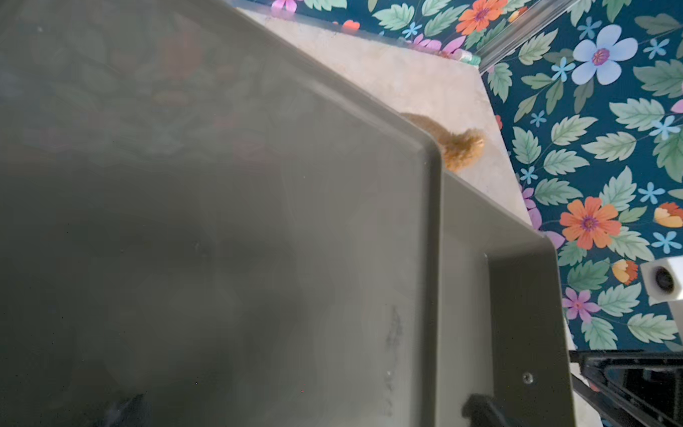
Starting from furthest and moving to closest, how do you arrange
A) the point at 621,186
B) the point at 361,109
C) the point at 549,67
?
the point at 549,67, the point at 621,186, the point at 361,109

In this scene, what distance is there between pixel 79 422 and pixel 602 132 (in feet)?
2.545

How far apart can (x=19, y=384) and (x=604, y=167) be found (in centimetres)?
77.8

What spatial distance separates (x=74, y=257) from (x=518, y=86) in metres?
0.809

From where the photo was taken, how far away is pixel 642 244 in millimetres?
600

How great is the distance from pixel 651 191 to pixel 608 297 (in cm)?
18.2

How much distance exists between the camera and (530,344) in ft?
0.854

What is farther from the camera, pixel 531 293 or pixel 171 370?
pixel 531 293

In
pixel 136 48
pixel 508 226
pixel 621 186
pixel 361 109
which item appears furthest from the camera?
pixel 621 186

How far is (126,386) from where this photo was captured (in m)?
0.094

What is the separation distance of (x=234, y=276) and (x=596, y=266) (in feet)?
2.399

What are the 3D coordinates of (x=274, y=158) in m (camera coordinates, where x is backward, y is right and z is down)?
(-0.142, -0.029, -0.021)

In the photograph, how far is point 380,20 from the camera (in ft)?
1.933

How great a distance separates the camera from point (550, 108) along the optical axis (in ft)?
2.245

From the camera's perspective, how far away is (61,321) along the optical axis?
0.089 metres

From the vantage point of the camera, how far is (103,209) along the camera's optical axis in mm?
102

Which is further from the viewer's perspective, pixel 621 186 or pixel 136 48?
pixel 621 186

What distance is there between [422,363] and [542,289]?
0.546ft

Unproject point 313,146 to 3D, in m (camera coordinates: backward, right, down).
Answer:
(-0.155, -0.014, -0.028)

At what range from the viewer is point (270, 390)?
0.117 meters

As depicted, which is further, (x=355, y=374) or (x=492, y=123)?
(x=492, y=123)

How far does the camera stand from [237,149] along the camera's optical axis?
0.133m

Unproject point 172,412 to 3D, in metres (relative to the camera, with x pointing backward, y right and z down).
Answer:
(-0.099, -0.053, 0.058)
